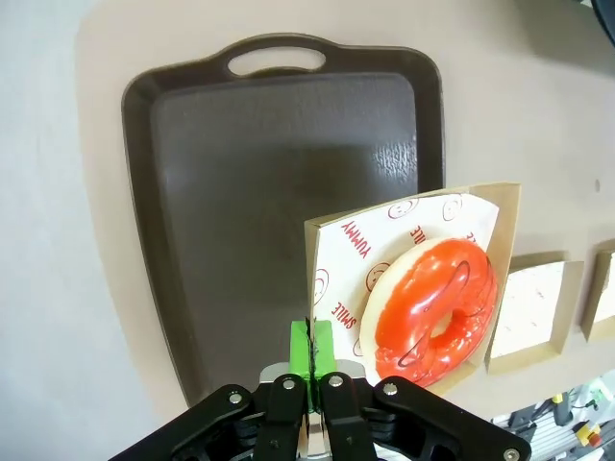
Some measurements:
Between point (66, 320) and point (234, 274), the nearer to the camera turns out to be point (234, 274).
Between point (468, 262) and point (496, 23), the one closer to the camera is point (468, 262).
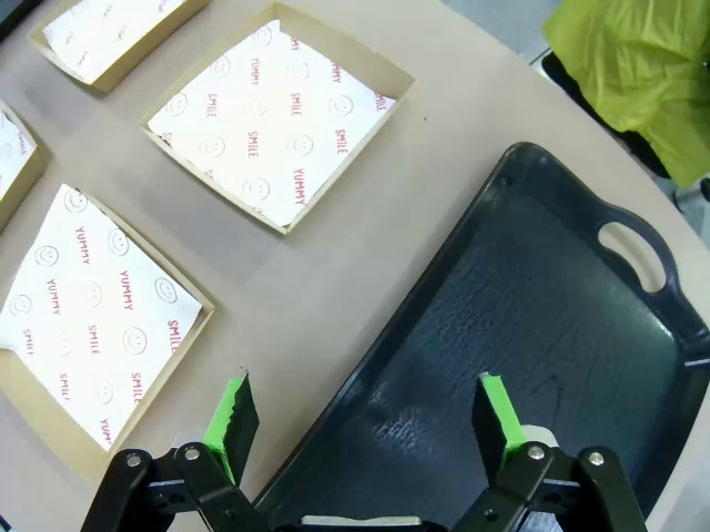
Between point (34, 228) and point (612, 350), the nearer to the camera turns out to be point (34, 228).
